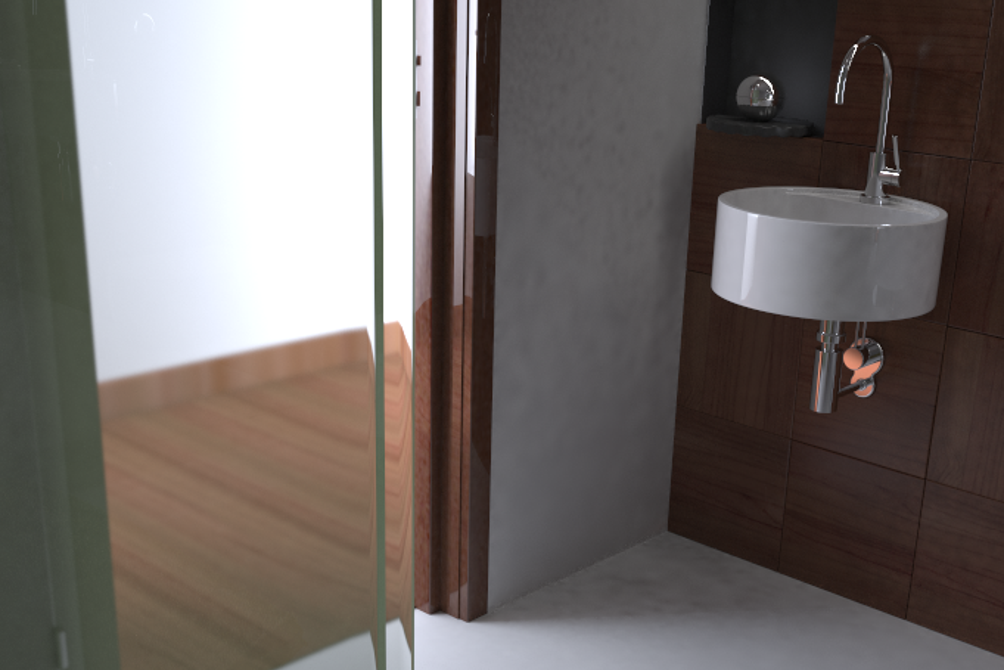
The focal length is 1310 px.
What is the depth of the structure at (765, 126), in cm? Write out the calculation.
Edge pixels: (706, 124), (811, 128)
Actual size: about 21.9 cm
Apparent size = sqrt((811 - 706)^2 + (128 - 124)^2) = 105 px
Depth = focal length * actual size / apparent size = 1310 * 21.9 / 105 = 273.2 cm
